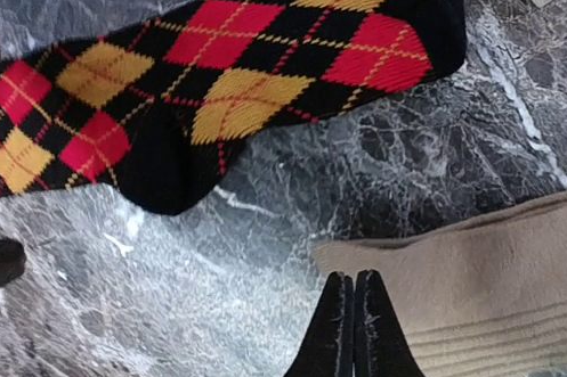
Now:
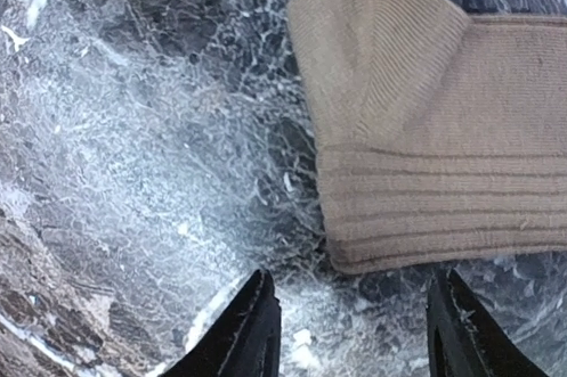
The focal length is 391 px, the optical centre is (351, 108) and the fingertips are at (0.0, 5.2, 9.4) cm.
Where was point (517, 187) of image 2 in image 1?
[501, 339]
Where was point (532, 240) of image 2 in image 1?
[518, 369]
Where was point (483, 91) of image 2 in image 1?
[469, 281]
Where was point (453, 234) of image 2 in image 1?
out of view
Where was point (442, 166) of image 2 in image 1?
[443, 336]
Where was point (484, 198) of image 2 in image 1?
[476, 352]
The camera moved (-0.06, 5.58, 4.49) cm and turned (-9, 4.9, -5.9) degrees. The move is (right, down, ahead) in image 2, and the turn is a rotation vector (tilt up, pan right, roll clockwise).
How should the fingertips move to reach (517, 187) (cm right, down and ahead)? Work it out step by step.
Match in image 1: (501, 339)
Lens distortion: too large to triangulate
Estimated depth: about 11.5 cm
Right of the camera: about 5.3 cm
Down from the camera: about 2.5 cm
Offset = (right, down, depth) - fingertips = (5.3, 2.5, 11.5) - (0.0, 5.2, 9.4) = (5.3, -2.7, 2.1) cm
If I closed now, would that point be between the fingertips? no
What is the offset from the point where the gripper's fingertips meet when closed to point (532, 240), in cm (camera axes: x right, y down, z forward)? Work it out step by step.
Match in image 1: (518, 369)
Lens distortion: too large to triangulate
Estimated depth: about 11.6 cm
Right of the camera: about 6.0 cm
Down from the camera: about 4.4 cm
Offset = (right, down, depth) - fingertips = (6.0, 4.4, 11.6) - (0.0, 5.2, 9.4) = (6.0, -0.8, 2.2) cm
If I closed now, would that point be between the fingertips? no
